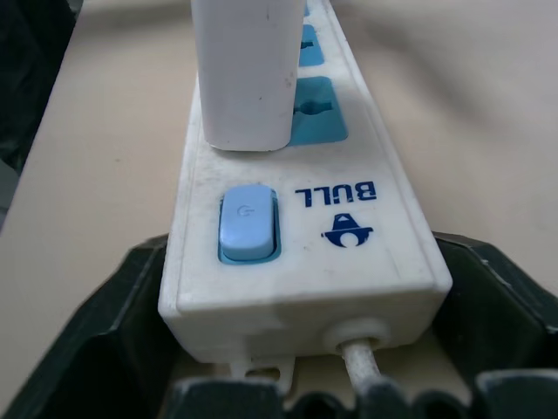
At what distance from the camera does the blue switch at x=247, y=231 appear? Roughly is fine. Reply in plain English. The depth is 3 inches.
